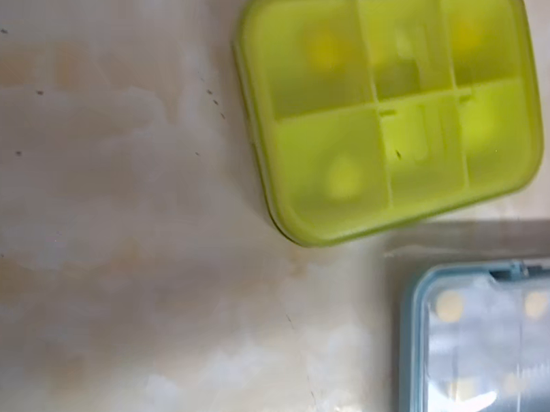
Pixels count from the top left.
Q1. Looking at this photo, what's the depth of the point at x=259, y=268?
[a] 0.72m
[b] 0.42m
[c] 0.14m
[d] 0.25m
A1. c

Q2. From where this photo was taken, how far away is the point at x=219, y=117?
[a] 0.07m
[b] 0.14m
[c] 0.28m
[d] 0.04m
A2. b

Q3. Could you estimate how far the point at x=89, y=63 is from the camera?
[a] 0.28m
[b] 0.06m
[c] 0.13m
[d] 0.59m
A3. c

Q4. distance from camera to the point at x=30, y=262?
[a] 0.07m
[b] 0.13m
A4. b

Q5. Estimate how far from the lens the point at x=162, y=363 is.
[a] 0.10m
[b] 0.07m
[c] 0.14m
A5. c

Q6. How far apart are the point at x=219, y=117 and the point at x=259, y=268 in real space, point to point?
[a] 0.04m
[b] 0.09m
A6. a

